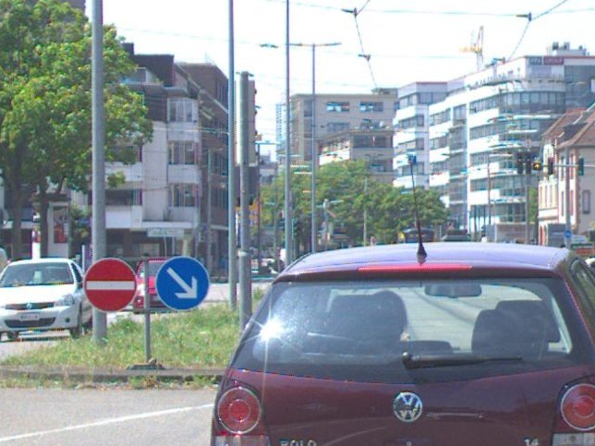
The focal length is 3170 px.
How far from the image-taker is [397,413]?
10.9m

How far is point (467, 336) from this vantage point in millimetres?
11002

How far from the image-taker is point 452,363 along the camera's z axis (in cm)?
1122

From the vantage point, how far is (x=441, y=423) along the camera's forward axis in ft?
35.1

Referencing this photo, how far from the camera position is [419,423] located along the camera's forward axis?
10.8 metres

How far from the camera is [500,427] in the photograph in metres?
10.8
